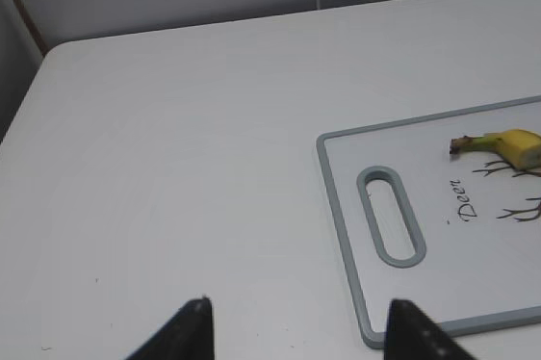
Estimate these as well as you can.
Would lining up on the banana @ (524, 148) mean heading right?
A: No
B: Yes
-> B: Yes
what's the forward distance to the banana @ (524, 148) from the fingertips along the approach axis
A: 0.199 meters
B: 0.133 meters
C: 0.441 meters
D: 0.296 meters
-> D: 0.296 meters
